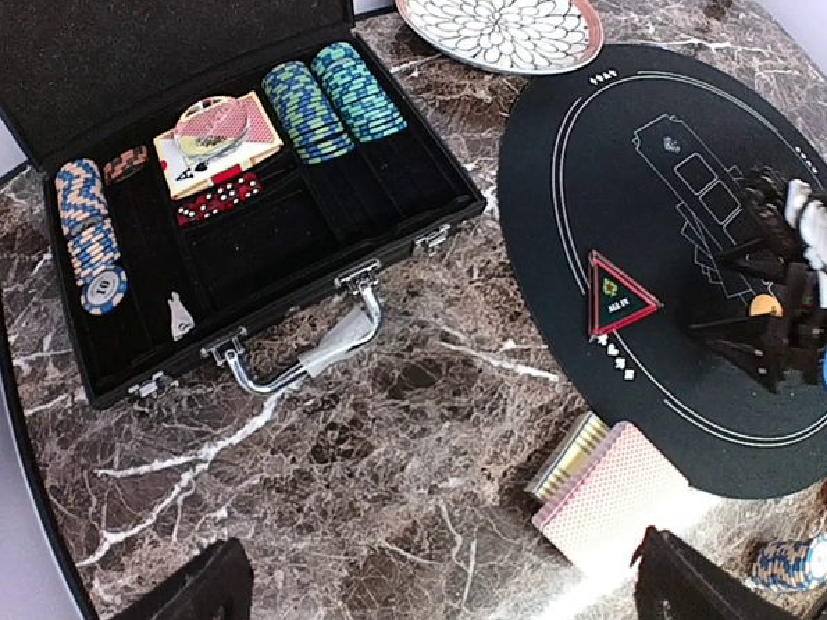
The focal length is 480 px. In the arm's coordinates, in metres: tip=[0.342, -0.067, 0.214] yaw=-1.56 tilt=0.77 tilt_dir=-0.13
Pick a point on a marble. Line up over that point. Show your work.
Marble: at (366, 484)
Where the gripper would land: (399, 512)
Error right in the image ~ -0.021 m
Error up in the image ~ 0.017 m
Image right, in the arm's axes = (cos(yaw), sin(yaw)) = (cos(-1.56), sin(-1.56)) = (0.011, -1.000)
Image up, in the arm's axes = (-sin(yaw), cos(yaw)) = (1.000, 0.011)
Move = error right * image right + error up * image up = -0.021 * (0.011, -1.000) + 0.017 * (1.000, 0.011) = (0.017, 0.021) m
New position = tip + move = (0.342, -0.067) + (0.017, 0.021) = (0.359, -0.046) m
Length of the move = sqrt(0.017**2 + 0.021**2) = 0.027 m
Lined up before moving (within 0.02 m)? 0.027 >= 0.02, so no
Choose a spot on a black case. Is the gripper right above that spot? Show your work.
Black case: at (106, 63)
Where the gripper would land: (399, 512)
Error right in the image ~ -0.233 m
Error up in the image ~ 0.289 m
Image right, in the arm's axes = (cos(yaw), sin(yaw)) = (cos(-1.56), sin(-1.56)) = (0.011, -1.000)
Image up, in the arm's axes = (-sin(yaw), cos(yaw)) = (1.000, 0.011)
Move = error right * image right + error up * image up = -0.233 * (0.011, -1.000) + 0.289 * (1.000, 0.011) = (0.286, 0.236) m
New position = tip + move = (0.342, -0.067) + (0.286, 0.236) = (0.628, 0.169) m
Length of the move = sqrt(0.286**2 + 0.236**2) = 0.371 m
Lined up (within 0.02 m)? 0.371 >= 0.02, so no
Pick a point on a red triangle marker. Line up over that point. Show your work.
Red triangle marker: at (619, 300)
Where the gripper would land: (399, 512)
Error right in the image ~ 0.161 m
Error up in the image ~ 0.142 m
Image right, in the arm's axes = (cos(yaw), sin(yaw)) = (cos(-1.56), sin(-1.56)) = (0.011, -1.000)
Image up, in the arm's axes = (-sin(yaw), cos(yaw)) = (1.000, 0.011)
Move = error right * image right + error up * image up = 0.161 * (0.011, -1.000) + 0.142 * (1.000, 0.011) = (0.144, -0.159) m
New position = tip + move = (0.342, -0.067) + (0.144, -0.159) = (0.486, -0.226) m
Length of the move = sqrt(0.144**2 + (-0.159)**2) = 0.215 m
Lined up before moving (within 0.02 m)? 0.215 >= 0.02, so no
